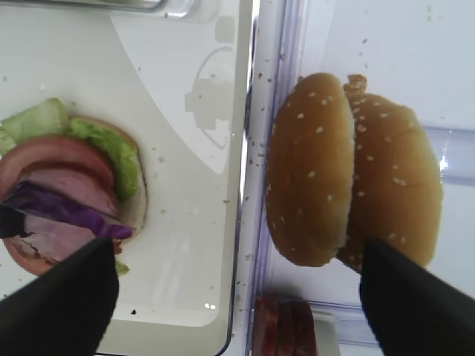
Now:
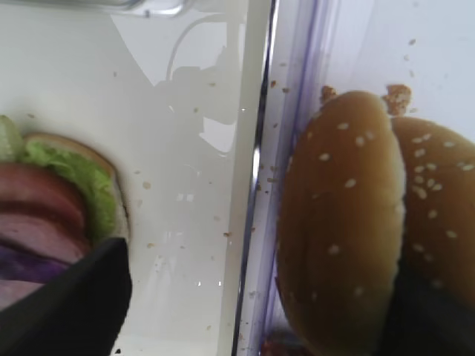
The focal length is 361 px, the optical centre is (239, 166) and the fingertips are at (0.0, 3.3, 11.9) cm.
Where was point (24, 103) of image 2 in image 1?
[69, 92]
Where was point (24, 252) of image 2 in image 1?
[69, 200]
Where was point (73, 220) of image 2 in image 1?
[105, 178]
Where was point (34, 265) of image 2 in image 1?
[76, 211]
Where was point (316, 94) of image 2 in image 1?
[293, 82]
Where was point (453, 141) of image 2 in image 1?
[380, 102]
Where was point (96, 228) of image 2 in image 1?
[122, 191]
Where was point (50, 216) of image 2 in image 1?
[89, 172]
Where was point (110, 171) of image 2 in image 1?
[134, 146]
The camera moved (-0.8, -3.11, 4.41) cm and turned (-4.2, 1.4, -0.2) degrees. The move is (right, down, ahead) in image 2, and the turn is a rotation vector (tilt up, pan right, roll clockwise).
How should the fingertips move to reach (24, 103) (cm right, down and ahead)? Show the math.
Match in image 1: (69, 92)
Lens distortion: small
Without the rotation = (69, 92) rotated by (4.2, -1.4, 0.2) degrees = (55, 62)
Disparity in y = 62 - 103 = -41 px
Pixels from centre = 62 - 166 = -104 px
Depth = (focal length × move down - pixels from centre × move ahead) / disparity = (361 × (-3.11) - (-104) × 4.41) / (-41) = (-1122.71 - (-458.64)) / (-41) = -664.07 / (-41) = 16.2 cm
Right of the camera = (x - centre x) × depth / focal length = (24 - 239) × 16.2 / 361 = -9.6 cm
Down from the camera = (y - centre y) × depth / focal length = (103 - 166) × 16.2 / 361 = -2.8 cm
Offset = (right, down, depth) - fingertips = (-9.6, -2.8, 16.2) - (0.0, 3.3, 11.9) = (-9.6, -6.1, 4.3) cm
Between the fingers? no
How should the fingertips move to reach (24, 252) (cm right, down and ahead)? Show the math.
Match in image 1: (69, 200)
Lens distortion: small
Without the rotation = (69, 200) rotated by (4.2, -1.4, 0.2) degrees = (59, 173)
Disparity in y = 173 - 252 = -79 px
Pixels from centre = 173 - 166 = 7 px
Depth = (focal length × move down - pixels from centre × move ahead) / disparity = (361 × (-3.11) - 7 × 4.41) / (-79) = (-1122.71 - 30.87) / (-79) = -1153.58 / (-79) = 14.6 cm
Right of the camera = (x - centre x) × depth / focal length = (24 - 239) × 14.6 / 361 = -8.7 cm
Down from the camera = (y - centre y) × depth / focal length = (252 - 166) × 14.6 / 361 = 3.5 cm
Offset = (right, down, depth) - fingertips = (-8.7, 3.5, 14.6) - (0.0, 3.3, 11.9) = (-8.7, 0.2, 2.7) cm
Between the fingers? no
